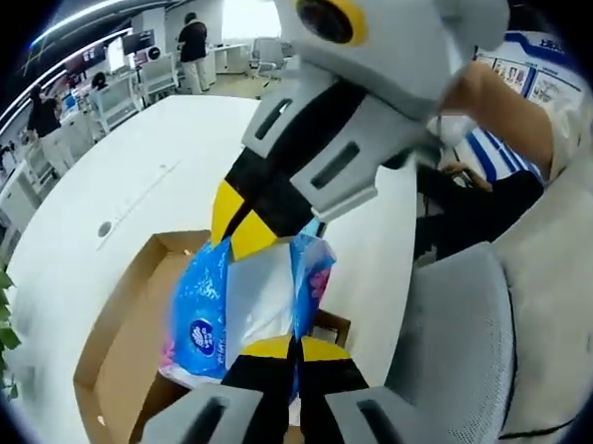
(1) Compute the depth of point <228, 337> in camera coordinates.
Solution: About 103 millimetres from the camera.
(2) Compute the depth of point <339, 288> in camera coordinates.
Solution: About 304 millimetres from the camera.
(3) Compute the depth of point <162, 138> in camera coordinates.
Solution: About 535 millimetres from the camera.
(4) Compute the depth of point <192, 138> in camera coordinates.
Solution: About 530 millimetres from the camera.
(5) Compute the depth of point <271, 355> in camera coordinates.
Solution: About 79 millimetres from the camera.
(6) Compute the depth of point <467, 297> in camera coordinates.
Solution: About 223 millimetres from the camera.
